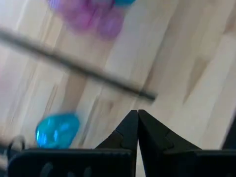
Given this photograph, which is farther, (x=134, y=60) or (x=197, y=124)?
(x=197, y=124)

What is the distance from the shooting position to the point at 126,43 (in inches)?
12.65

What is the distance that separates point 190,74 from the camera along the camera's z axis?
1.192ft

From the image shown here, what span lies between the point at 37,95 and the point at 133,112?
0.34 metres

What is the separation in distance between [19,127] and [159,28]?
38.1 cm

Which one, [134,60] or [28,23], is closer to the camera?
[134,60]

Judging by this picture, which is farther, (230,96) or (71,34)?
(230,96)

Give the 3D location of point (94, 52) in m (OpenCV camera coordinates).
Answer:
(-0.046, -0.072, 0.323)

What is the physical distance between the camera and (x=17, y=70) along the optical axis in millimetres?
373

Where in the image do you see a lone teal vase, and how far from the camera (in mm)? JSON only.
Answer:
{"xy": [58, 131], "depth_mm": 304}

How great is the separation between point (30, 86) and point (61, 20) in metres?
0.17

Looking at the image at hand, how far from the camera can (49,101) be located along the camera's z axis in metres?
0.37

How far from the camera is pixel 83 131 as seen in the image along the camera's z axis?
0.37 metres

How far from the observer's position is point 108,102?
1.211 feet

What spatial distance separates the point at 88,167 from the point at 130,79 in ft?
0.95

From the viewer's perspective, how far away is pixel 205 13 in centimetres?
35.9

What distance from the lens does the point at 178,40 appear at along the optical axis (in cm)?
36.2

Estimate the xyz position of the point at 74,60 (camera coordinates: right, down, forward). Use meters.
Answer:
(-0.086, -0.057, 0.324)
